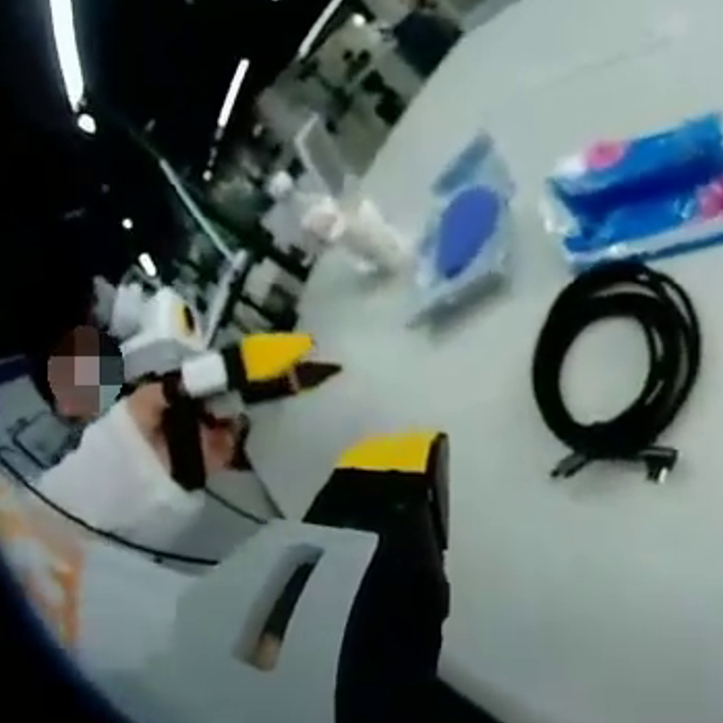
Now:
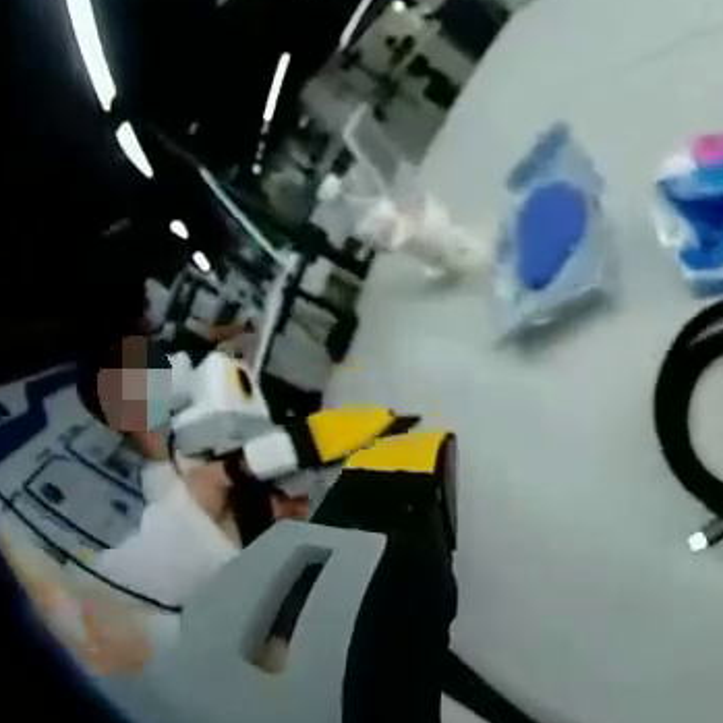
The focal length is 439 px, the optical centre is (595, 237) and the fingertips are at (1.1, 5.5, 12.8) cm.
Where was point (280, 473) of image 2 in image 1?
[210, 392]
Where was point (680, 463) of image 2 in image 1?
[550, 412]
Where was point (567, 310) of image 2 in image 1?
[472, 292]
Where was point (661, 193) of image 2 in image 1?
[551, 189]
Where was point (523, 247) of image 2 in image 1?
[442, 243]
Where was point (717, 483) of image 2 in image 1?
[576, 426]
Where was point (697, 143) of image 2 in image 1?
[592, 149]
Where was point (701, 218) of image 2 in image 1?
[584, 210]
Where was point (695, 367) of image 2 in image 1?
[569, 333]
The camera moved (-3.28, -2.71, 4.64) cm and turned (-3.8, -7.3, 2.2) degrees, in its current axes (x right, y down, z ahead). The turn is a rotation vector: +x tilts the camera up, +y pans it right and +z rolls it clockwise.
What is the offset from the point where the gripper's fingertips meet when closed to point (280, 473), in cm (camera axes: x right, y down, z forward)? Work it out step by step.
In image 1: (210, 392)
Lens distortion: too large to triangulate
Depth by eye ~ 17.2 cm
Right of the camera ~ -17.8 cm
Down from the camera ~ 13.3 cm
From the fingertips = (right, down, depth) - fingertips = (-17.8, 13.3, 17.2) - (1.1, 5.5, 12.8) = (-18.9, 7.8, 4.4) cm
Between the fingers? no
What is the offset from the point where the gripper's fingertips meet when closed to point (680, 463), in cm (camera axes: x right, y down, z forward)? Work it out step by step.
In image 1: (550, 412)
Lens distortion: too large to triangulate
Depth by eye ~ 18.5 cm
Right of the camera ~ 4.0 cm
Down from the camera ~ 10.6 cm
From the fingertips = (right, down, depth) - fingertips = (4.0, 10.6, 18.5) - (1.1, 5.5, 12.8) = (2.9, 5.1, 5.7) cm
Between the fingers? no
